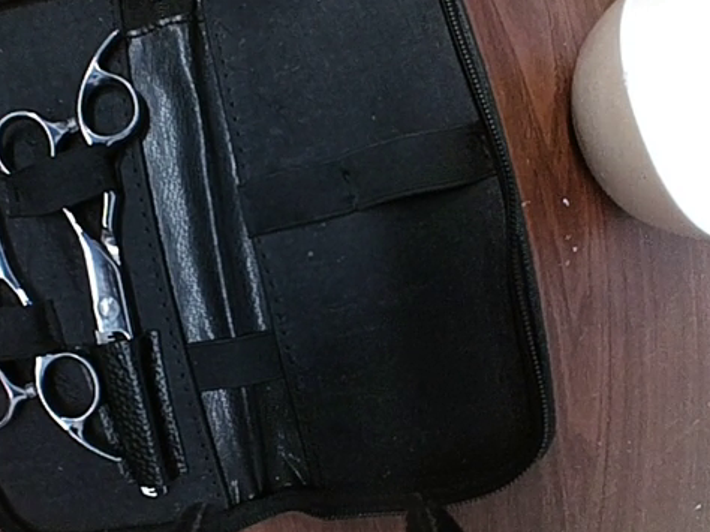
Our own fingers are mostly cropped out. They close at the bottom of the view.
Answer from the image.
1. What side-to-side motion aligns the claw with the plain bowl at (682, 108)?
Right 14.1 centimetres
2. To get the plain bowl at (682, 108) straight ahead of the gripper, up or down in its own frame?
Up
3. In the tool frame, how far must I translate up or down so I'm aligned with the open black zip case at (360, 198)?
Up 3.9 centimetres
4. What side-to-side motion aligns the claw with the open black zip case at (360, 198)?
Right 1.5 centimetres
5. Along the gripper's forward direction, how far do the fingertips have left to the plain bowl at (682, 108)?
About 9.8 centimetres
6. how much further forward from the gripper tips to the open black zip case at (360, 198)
About 9.2 centimetres
